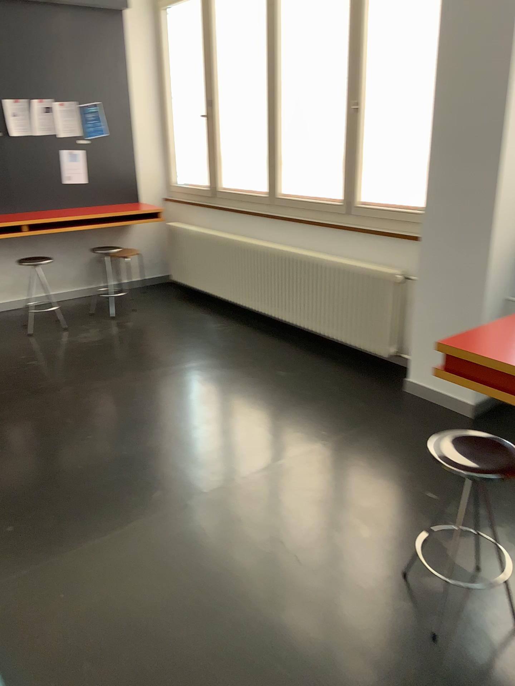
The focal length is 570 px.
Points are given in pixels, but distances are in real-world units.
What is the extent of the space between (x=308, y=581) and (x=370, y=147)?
9.56 ft

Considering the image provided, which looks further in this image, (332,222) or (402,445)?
(332,222)

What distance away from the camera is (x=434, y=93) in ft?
9.75

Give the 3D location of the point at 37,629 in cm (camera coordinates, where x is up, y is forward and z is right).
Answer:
(-98, 190, -73)

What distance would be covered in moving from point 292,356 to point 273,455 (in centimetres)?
140

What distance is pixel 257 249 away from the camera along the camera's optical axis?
480 cm

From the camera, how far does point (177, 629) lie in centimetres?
189

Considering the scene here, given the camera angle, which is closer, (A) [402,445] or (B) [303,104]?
(A) [402,445]

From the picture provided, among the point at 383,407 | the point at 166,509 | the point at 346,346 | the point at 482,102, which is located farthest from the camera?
the point at 346,346

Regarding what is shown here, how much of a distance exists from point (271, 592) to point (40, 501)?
1.16m

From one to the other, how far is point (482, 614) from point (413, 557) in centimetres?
28

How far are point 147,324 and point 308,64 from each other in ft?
8.04

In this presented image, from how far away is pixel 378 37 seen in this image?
3.69 metres

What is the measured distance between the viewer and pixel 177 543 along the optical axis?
229 cm

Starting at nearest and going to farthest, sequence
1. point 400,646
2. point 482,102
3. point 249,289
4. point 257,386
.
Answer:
1. point 400,646
2. point 482,102
3. point 257,386
4. point 249,289

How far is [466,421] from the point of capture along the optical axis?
3178 millimetres

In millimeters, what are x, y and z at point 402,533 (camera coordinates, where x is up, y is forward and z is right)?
(-808, 2334, 595)

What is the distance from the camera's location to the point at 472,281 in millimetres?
3047

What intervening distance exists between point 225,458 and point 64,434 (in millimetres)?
934

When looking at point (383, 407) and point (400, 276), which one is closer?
point (383, 407)

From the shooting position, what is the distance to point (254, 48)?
471cm

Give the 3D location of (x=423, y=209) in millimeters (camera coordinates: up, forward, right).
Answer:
(706, 3191, 934)

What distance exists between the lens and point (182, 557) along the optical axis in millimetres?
2217
